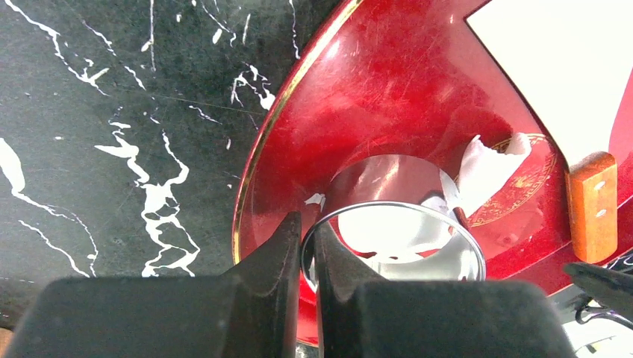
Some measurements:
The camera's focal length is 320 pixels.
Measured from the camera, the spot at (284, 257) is 0.092 m away.
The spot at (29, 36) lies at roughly 0.089 m from the camera.
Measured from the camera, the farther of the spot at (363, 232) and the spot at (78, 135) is the spot at (363, 232).
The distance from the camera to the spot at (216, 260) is 0.173 m.
